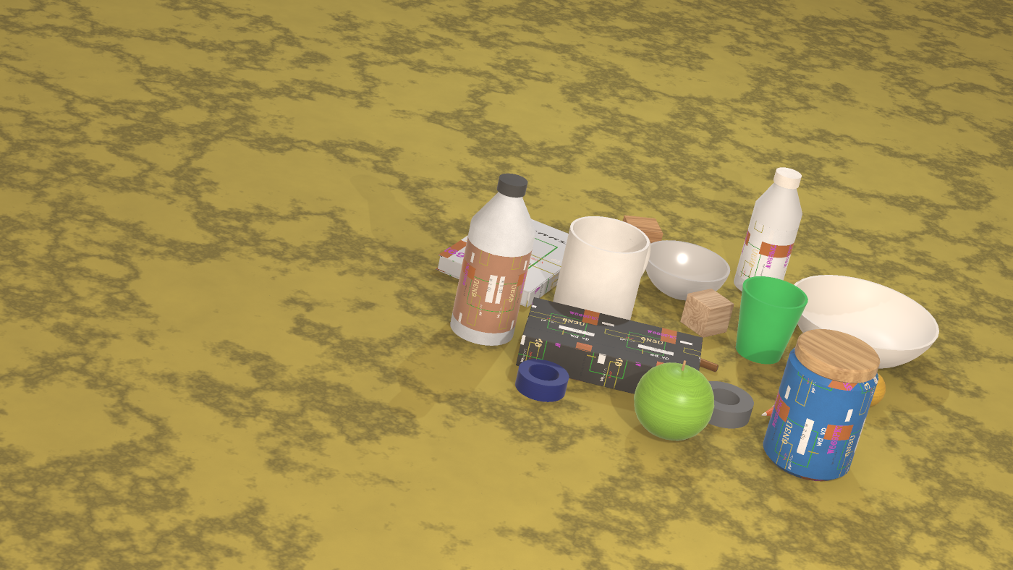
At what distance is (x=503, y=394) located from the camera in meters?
1.894

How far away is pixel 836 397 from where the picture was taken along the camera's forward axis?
5.939ft

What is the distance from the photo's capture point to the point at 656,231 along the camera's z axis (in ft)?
7.290

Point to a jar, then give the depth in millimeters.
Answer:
[822,405], 1816 millimeters

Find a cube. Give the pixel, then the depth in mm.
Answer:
[707, 312], 2076 mm

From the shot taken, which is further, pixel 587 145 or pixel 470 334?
pixel 587 145

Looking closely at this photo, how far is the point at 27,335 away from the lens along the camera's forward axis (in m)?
1.820

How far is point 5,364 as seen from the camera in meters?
1.767

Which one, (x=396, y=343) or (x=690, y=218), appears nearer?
(x=396, y=343)

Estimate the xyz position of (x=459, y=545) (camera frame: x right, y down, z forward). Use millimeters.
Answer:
(-41, 228, 1647)

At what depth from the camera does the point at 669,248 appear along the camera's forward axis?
220.5 cm

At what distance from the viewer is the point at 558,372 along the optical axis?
1.917 meters

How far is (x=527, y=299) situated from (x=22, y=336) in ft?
1.815

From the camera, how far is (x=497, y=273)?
193.9cm

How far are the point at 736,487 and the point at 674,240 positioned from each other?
0.543 meters

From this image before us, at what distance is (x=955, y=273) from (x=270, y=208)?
2.846 ft

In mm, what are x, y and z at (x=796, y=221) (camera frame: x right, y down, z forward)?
(334, -73, 2171)

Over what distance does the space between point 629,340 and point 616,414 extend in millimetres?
101

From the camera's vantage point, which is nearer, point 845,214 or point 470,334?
point 470,334
